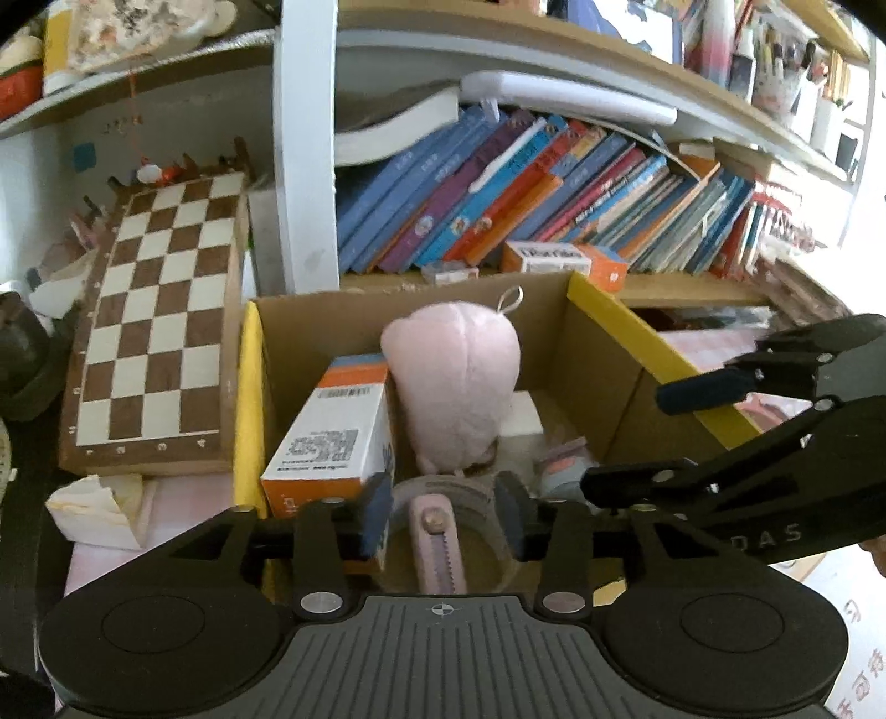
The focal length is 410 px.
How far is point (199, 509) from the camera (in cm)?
23.9
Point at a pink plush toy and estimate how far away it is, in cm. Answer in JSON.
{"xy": [453, 355], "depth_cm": 21.9}
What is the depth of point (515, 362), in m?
0.24
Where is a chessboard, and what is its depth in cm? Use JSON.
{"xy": [152, 370], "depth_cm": 23.8}
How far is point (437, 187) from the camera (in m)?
0.40
